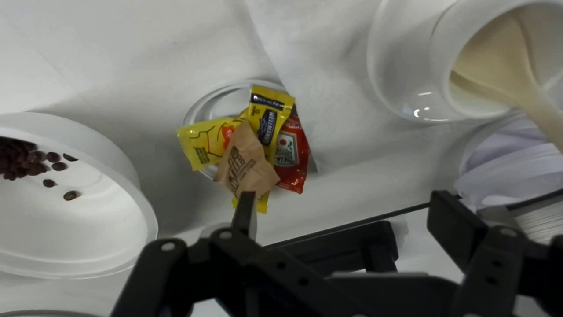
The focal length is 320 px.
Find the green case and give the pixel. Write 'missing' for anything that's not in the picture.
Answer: missing
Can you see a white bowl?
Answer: Yes
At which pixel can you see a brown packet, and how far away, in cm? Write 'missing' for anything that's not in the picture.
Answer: (246, 160), 21.8 cm
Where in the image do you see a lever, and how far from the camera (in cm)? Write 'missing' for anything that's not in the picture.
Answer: missing
